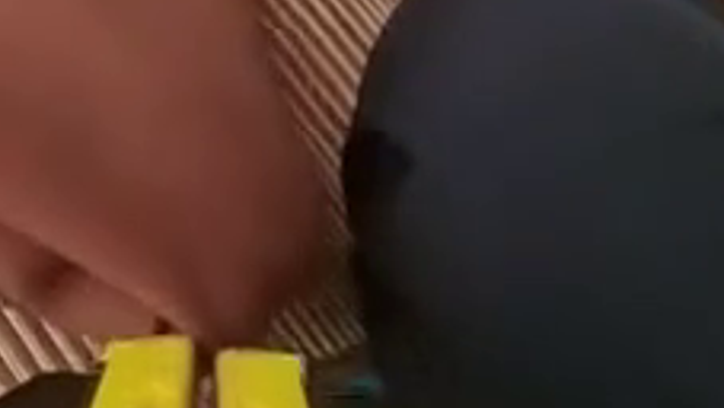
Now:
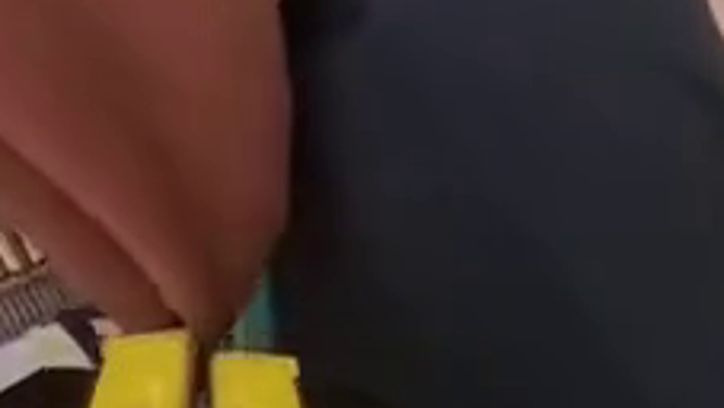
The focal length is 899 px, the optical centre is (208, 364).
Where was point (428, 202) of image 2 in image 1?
[509, 302]
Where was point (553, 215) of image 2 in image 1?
[627, 282]
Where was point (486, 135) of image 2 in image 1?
[544, 224]
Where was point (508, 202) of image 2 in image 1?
[581, 281]
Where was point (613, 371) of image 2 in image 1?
out of view
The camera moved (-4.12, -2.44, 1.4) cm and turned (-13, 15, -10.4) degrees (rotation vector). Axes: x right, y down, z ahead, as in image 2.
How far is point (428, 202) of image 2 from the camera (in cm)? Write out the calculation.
Match in image 1: (509, 302)
Lens distortion: too large to triangulate
Depth by eye ≈ 29.2 cm
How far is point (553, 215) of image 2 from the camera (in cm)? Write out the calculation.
Match in image 1: (627, 282)
Lens distortion: too large to triangulate
Depth by eye ≈ 27.7 cm
